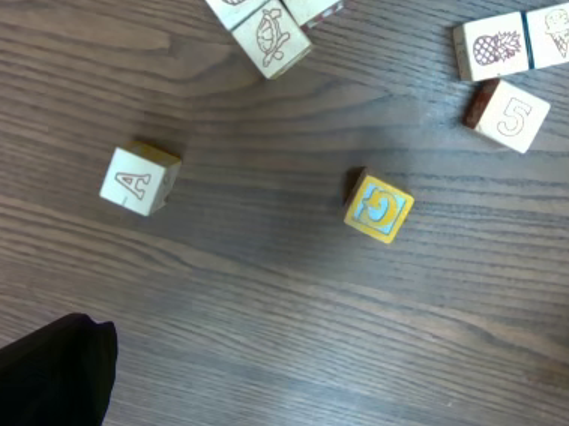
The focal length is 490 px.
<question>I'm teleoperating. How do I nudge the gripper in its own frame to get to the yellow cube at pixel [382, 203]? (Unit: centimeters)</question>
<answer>Shift 2.4 centimetres right, 5.9 centimetres down and 16.0 centimetres forward.</answer>
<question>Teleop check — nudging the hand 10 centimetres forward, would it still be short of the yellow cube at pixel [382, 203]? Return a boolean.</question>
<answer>True</answer>
